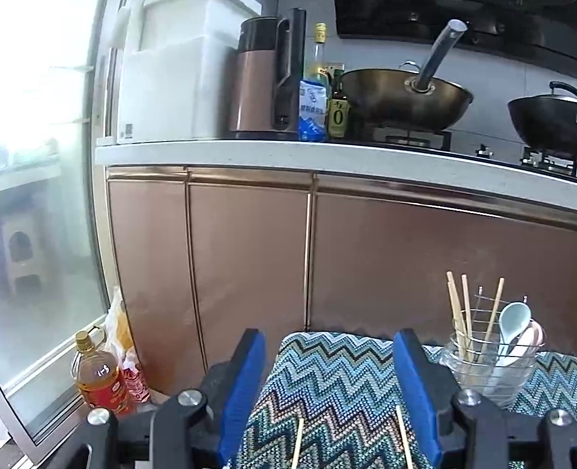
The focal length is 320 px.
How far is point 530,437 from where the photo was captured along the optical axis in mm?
53

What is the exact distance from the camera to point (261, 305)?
2.107ft

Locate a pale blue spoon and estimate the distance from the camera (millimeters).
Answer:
[513, 320], 362 millimeters

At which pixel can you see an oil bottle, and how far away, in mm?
(98, 376), 714 mm

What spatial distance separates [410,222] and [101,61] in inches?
37.94

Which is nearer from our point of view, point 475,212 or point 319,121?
point 475,212

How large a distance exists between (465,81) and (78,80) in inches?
48.27

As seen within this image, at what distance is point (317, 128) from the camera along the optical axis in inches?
30.38

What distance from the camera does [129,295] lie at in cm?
78.5

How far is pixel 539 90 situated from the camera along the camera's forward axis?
76.7 centimetres

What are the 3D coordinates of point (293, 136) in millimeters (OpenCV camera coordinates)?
(7, -192, 618)

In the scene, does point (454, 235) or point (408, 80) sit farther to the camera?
point (408, 80)

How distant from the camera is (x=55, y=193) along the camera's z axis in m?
0.787

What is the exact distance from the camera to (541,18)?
58.2 centimetres

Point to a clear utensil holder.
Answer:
(486, 364)

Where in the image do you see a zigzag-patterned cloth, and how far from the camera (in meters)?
(334, 422), 0.377 meters

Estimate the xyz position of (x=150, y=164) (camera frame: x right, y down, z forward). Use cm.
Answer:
(-29.9, -15.0, 63.9)

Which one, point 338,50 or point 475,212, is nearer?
point 475,212

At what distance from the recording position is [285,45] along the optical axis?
1.706 feet

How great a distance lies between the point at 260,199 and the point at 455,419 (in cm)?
53.2

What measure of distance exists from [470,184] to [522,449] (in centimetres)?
46.7
